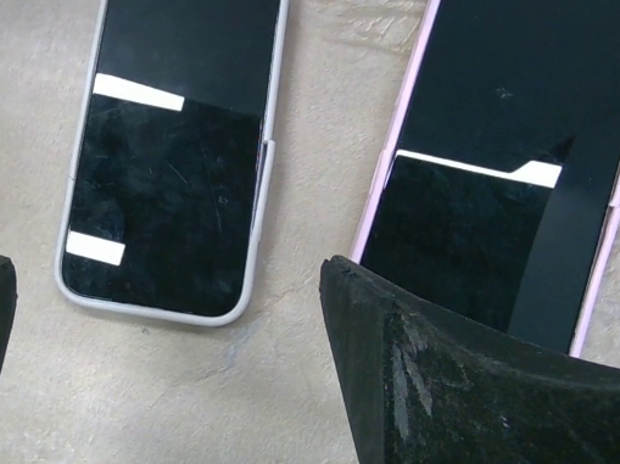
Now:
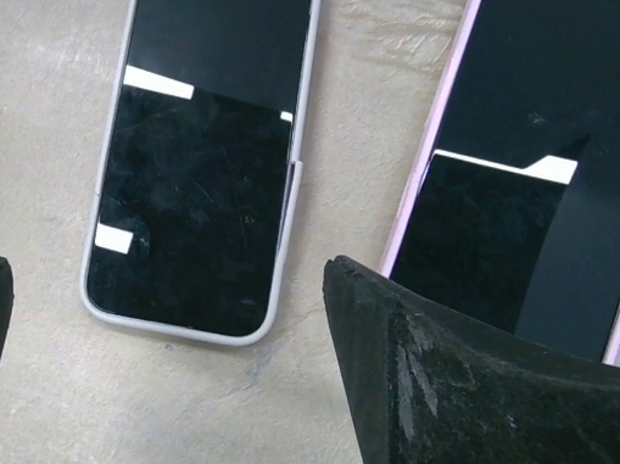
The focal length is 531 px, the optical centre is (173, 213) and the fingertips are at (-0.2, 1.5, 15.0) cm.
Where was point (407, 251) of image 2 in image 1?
[380, 227]
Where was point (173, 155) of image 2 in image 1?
[147, 138]
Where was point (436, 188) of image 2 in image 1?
[407, 164]
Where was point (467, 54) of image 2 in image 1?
[434, 32]
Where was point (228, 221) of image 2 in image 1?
[202, 201]
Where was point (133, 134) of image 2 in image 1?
[107, 118]
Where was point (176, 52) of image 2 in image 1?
[148, 39]
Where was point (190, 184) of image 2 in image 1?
[164, 166]
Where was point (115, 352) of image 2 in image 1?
[91, 338]
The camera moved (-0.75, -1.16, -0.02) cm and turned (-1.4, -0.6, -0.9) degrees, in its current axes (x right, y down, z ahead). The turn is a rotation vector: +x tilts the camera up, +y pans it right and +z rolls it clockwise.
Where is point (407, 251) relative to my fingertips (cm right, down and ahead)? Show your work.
Match in image 1: (380, 227)
Lens distortion: small
Corrected for the turn = (380, 227) rotated by (1.4, 0.6, 0.9) degrees = (386, 217)
Disparity in y = 217 - 251 = -34 px
Pixels from centre = 217 - 213 = 4 px
Depth = (focal length · move down - pixels from centre · move ahead) / disparity = (531 · (-1.16) - 4 · (-0.02)) / (-34) = (-615.96 - (-0.08)) / (-34) = -615.88 / (-34) = 18.1 cm
Right of the camera = (x - centre x) · depth / focal length = (407 - 173) · 18.1 / 531 = 8.0 cm
Down from the camera = (y - centre y) · depth / focal length = (251 - 213) · 18.1 / 531 = 1.3 cm
Offset = (right, down, depth) - fingertips = (8.0, 1.3, 18.1) - (-0.2, 1.5, 15.0) = (8.2, -0.2, 3.1) cm
Between the fingers? no
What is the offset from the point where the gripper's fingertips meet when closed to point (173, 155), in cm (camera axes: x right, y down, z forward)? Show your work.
Match in image 1: (147, 138)
Lens distortion: small
Corrected for the turn = (147, 138) rotated by (1.4, 0.6, 0.9) degrees = (154, 124)
Disparity in y = 124 - 155 = -31 px
Pixels from centre = 124 - 213 = -89 px
Depth = (focal length · move down - pixels from centre · move ahead) / disparity = (531 · (-1.16) - (-89) · (-0.02)) / (-31) = (-615.96 - 1.78) / (-31) = -617.74 / (-31) = 19.9 cm
Right of the camera = (x - centre x) · depth / focal length = (173 - 173) · 19.9 / 531 = 0.0 cm
Down from the camera = (y - centre y) · depth / focal length = (155 - 213) · 19.9 / 531 = -2.2 cm
Offset = (right, down, depth) - fingertips = (0.0, -2.2, 19.9) - (-0.2, 1.5, 15.0) = (0.2, -3.7, 4.9) cm
Between the fingers? no
